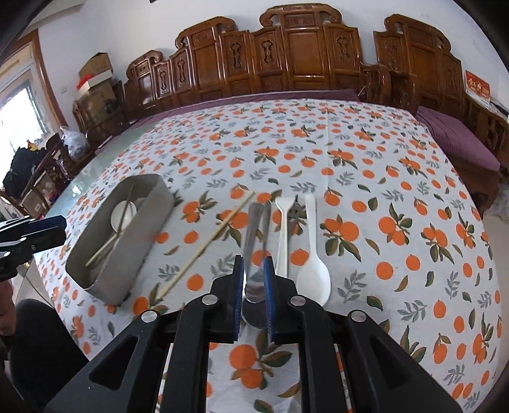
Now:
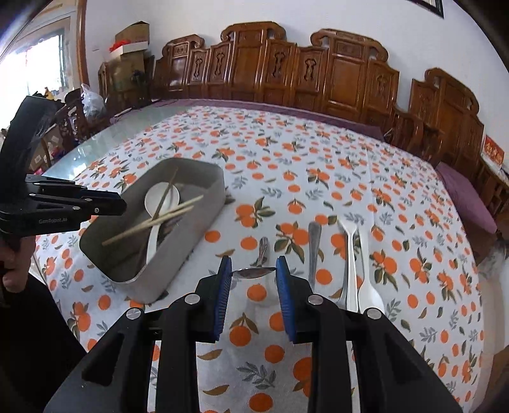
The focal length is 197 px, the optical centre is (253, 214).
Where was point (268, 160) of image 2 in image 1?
[218, 153]
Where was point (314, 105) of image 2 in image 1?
[282, 84]
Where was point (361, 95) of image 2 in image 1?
[325, 62]
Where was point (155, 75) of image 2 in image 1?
[126, 99]
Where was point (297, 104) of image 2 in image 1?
[265, 89]
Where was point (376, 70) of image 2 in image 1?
[333, 33]
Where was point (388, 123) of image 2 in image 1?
[360, 82]
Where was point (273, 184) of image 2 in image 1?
[219, 175]
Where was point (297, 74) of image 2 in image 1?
[257, 59]
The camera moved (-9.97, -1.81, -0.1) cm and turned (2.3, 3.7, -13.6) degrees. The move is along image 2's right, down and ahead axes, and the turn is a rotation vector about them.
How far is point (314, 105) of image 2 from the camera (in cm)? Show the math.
In image 1: (282, 84)
Lens distortion: too large to triangulate
Estimated depth ≈ 109.4 cm
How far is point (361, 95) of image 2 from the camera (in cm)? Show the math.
In image 1: (325, 62)
Lens distortion: too large to triangulate
Estimated depth ≈ 92.9 cm
